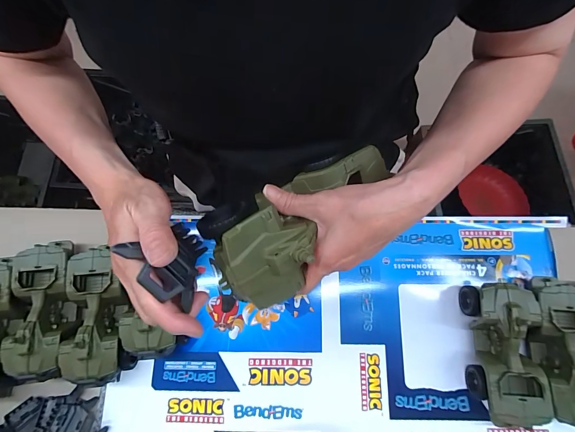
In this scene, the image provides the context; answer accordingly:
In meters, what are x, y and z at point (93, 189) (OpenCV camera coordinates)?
(-0.165, -0.023, 0.268)

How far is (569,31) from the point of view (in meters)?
0.253

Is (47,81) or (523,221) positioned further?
(523,221)

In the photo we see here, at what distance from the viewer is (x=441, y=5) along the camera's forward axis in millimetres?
183

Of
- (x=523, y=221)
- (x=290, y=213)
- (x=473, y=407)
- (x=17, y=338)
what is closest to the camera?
(x=290, y=213)

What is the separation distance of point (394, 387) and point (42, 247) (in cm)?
55.9

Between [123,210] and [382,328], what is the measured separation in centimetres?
41.2

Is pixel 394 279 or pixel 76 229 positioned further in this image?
pixel 76 229

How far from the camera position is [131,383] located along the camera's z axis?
47.2 cm

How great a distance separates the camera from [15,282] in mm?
450

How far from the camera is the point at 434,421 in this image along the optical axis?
17.63 inches

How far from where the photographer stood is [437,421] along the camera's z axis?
1.467 ft

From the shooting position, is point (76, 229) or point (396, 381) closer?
point (396, 381)

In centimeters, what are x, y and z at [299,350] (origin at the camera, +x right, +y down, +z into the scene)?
(1.9, 20.9, 48.2)

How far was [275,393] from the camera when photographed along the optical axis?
0.463 metres

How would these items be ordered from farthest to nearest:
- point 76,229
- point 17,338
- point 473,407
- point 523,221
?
point 76,229, point 523,221, point 473,407, point 17,338

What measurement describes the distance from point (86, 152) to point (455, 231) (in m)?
0.526

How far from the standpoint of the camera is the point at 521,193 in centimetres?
101.2

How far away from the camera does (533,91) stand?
10.06 inches

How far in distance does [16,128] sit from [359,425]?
1.575 meters

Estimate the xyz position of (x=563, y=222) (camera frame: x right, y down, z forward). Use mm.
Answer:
(463, 11, 508)

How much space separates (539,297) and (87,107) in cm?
59.8

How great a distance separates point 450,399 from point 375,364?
0.388 feet
